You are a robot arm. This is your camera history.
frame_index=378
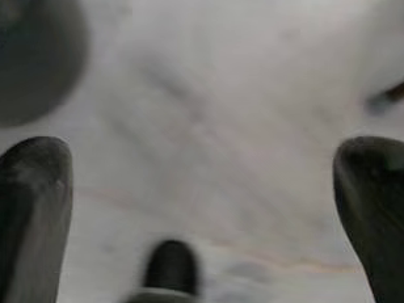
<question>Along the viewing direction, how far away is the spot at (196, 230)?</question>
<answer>63.5 cm</answer>
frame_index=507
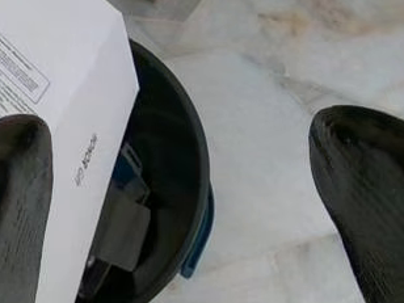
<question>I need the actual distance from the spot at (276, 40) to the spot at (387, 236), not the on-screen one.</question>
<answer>73.0 cm</answer>
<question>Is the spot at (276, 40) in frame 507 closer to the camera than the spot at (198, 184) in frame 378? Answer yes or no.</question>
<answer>no</answer>
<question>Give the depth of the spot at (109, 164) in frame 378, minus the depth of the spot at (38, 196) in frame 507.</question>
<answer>54.8 cm</answer>
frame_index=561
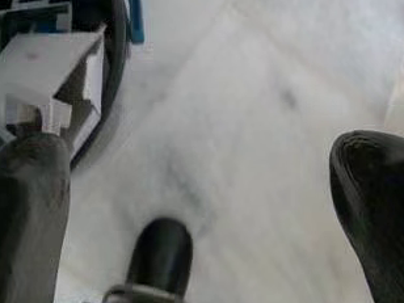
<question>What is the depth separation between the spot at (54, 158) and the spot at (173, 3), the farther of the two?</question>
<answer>55.3 cm</answer>
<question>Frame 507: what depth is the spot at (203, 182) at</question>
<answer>43.9 cm</answer>
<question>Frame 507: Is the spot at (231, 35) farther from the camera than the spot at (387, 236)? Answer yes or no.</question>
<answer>yes</answer>
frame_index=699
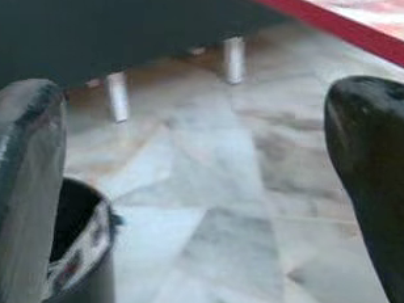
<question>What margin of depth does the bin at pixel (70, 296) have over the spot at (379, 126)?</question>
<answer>69.6 cm</answer>
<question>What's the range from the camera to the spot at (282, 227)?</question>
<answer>117.7 cm</answer>
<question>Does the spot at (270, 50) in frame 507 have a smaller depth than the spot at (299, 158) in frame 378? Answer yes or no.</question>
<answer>no</answer>
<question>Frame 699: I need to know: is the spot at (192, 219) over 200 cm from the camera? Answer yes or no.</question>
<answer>no</answer>
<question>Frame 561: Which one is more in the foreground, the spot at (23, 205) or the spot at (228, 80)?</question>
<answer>the spot at (23, 205)</answer>
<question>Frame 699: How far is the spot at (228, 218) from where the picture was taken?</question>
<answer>120.3 cm</answer>
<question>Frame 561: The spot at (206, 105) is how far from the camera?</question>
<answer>64.2 cm</answer>
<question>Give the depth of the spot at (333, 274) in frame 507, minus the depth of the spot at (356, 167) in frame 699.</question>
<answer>61.1 cm</answer>
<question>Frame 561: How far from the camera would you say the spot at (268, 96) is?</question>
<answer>64.7 cm</answer>
